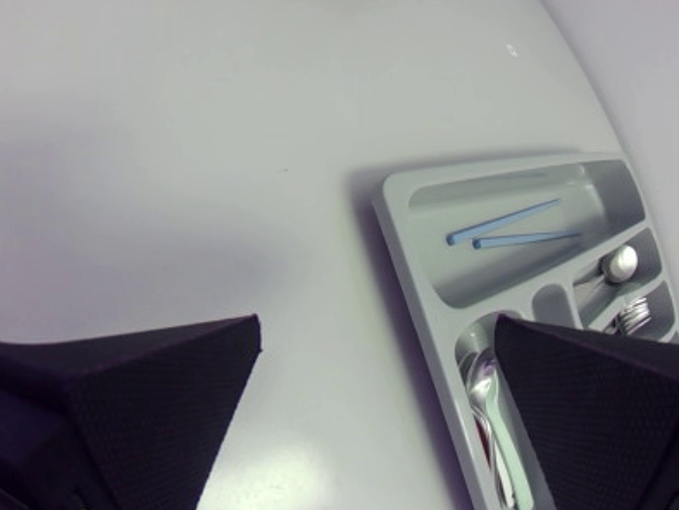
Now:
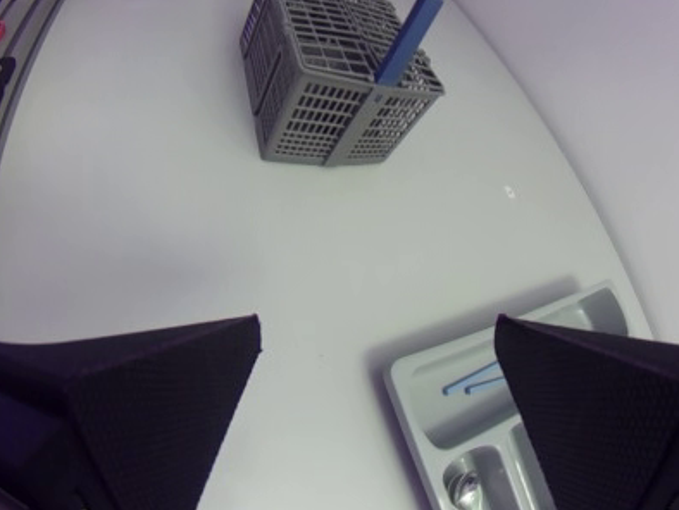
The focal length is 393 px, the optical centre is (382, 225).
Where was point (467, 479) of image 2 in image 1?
[482, 360]
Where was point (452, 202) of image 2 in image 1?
[452, 42]
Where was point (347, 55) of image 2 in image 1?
out of view
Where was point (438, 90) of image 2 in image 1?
out of view
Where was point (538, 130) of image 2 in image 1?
[539, 11]
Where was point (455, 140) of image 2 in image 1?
out of view
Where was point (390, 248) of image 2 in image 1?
[382, 68]
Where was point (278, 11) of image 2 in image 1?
out of view
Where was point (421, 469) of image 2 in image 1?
[421, 327]
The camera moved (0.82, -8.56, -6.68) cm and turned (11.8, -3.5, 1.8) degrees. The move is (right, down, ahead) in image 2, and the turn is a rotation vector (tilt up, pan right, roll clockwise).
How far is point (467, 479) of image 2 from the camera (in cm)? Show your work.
In image 1: (482, 360)
Lens distortion: too large to triangulate
Depth by eye ≈ 26.4 cm
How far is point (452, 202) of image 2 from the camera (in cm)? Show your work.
In image 1: (452, 42)
Lens distortion: too large to triangulate
Depth by eye ≈ 46.5 cm
